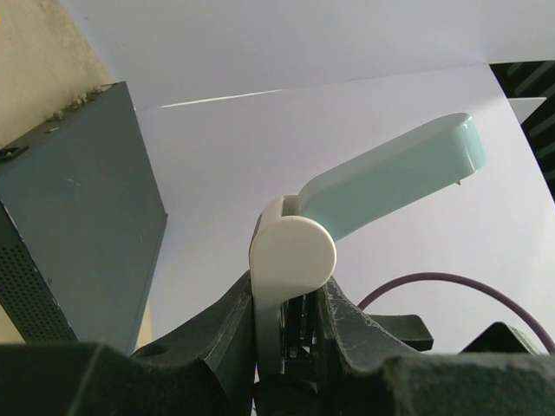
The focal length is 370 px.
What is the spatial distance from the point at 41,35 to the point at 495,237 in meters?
0.898

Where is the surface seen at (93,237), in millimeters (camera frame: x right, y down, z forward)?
(-211, 35, 445)

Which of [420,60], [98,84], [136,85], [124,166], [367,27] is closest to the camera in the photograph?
[124,166]

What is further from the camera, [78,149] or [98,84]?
[98,84]

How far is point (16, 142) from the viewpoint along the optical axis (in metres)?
0.393

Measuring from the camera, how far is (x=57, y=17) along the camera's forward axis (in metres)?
0.559

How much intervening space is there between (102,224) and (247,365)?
0.428m

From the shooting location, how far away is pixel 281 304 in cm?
11.5

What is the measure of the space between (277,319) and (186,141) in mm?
817

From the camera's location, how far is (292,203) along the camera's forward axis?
121 mm

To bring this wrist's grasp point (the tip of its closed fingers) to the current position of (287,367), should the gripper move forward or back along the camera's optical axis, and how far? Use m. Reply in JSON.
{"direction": "back", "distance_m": 0.028}

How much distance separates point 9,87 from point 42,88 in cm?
7.0

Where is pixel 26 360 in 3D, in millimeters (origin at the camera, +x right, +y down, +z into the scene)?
(-22, 14, 35)

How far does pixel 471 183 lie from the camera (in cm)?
84.4

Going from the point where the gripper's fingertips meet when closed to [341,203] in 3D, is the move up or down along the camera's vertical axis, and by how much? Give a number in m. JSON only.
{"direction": "up", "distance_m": 0.028}

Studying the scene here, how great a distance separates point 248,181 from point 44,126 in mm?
452

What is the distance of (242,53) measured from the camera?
78.3cm

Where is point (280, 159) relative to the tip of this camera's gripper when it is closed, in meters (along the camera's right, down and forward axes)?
(0.004, -0.139, 0.718)

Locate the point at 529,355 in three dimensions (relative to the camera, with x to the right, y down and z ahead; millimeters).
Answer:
(24, 14, 32)

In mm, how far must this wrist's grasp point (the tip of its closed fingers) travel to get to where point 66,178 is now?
348

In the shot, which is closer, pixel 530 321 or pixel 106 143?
pixel 106 143

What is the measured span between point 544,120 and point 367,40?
2.007m

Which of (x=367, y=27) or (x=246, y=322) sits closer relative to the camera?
(x=246, y=322)

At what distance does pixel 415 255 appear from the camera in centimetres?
79.1

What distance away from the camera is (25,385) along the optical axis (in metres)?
0.033

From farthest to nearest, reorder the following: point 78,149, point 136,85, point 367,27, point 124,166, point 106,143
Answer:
point 136,85 > point 367,27 > point 124,166 > point 106,143 > point 78,149

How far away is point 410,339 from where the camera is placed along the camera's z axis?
0.667 ft
